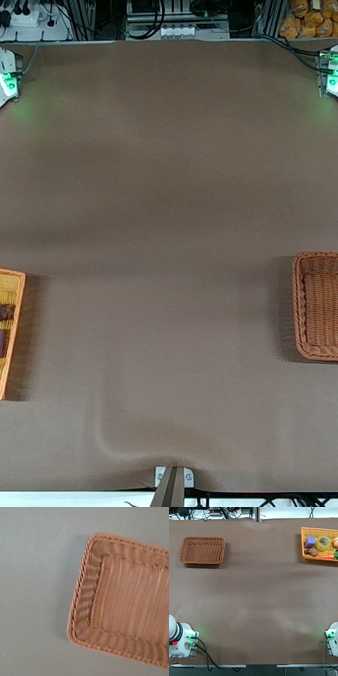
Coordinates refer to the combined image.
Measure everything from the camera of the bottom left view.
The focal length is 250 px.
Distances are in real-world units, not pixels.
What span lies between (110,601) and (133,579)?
74 mm

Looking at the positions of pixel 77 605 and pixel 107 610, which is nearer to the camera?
pixel 77 605

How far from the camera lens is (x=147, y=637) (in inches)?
22.79

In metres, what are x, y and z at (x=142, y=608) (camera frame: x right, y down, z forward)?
(0.134, 0.039, 0.577)

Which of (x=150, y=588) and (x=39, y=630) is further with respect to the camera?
(x=39, y=630)

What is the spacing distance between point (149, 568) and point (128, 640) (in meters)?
0.173

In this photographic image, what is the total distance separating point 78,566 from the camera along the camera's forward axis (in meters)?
0.598

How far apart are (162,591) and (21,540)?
0.343 metres

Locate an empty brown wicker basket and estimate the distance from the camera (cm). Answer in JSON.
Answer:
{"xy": [162, 555], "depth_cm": 51.1}

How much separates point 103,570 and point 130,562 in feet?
0.209

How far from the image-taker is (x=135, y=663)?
59.0 centimetres

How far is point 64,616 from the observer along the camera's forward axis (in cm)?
60.9

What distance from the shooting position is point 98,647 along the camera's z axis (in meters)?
0.537

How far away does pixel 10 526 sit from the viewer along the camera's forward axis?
616mm

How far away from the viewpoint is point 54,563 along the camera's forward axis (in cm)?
60.6

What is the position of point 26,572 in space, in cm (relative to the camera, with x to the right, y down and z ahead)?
(-13.1, -4.3, 61.7)

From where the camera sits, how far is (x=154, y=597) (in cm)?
57.1
